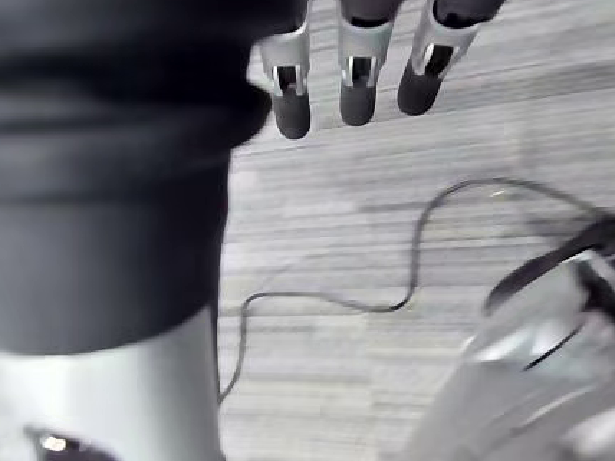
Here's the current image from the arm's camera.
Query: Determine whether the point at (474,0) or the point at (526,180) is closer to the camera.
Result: point at (474,0)
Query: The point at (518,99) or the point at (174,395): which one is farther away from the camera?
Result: point at (518,99)
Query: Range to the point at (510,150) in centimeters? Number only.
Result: 55.4
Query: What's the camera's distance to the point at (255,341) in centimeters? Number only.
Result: 65.8
